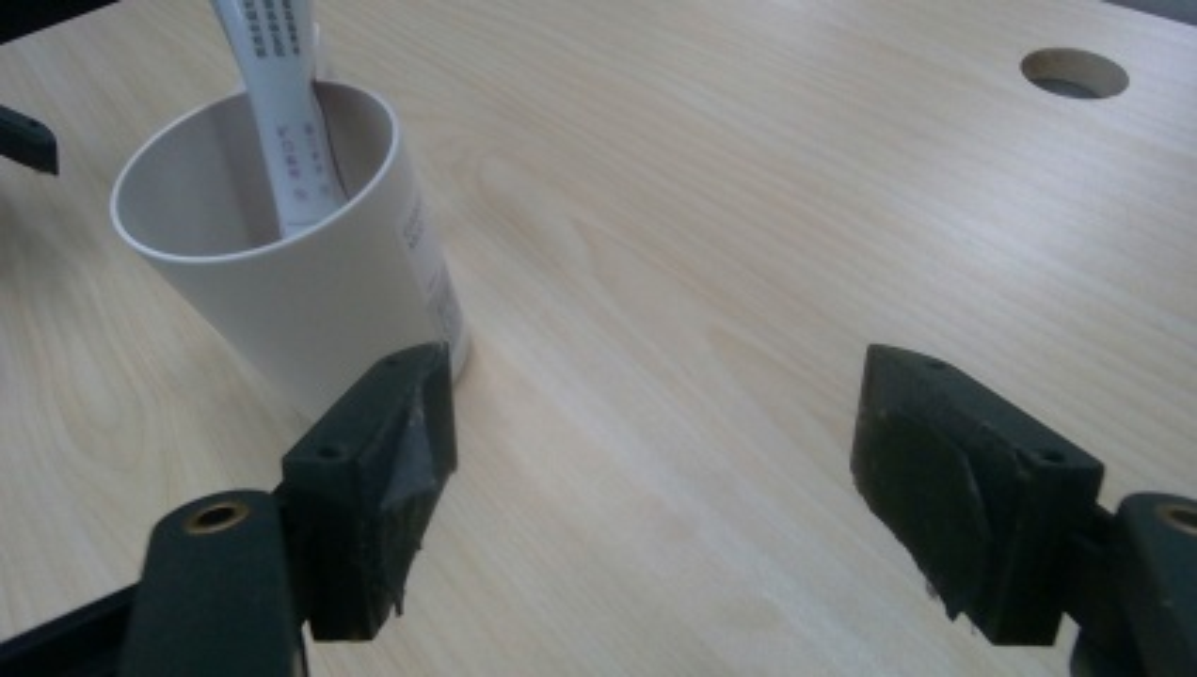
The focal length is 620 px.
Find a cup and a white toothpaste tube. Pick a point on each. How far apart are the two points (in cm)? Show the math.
Cup: pixel (326, 297), depth ≈ 16.7 cm
White toothpaste tube: pixel (280, 69), depth ≈ 15.8 cm
Offset across the image ≈ 5.9 cm
Depth offset = 16.7 − 15.8 = 0.9 cm
Distance = √(offset across the image² + depth offset²) = √(5.9² + 0.9²) = 6.0 cm
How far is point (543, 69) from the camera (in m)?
0.349
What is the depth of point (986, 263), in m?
0.243
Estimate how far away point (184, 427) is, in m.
0.231
